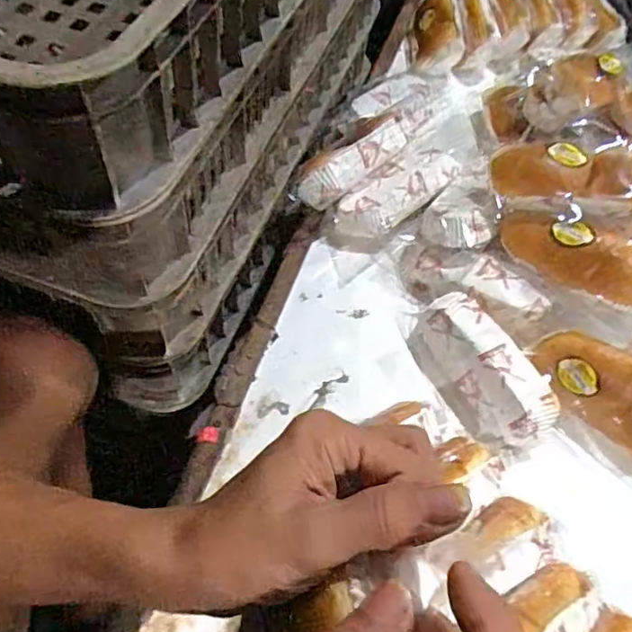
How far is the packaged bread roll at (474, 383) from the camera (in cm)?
51.6
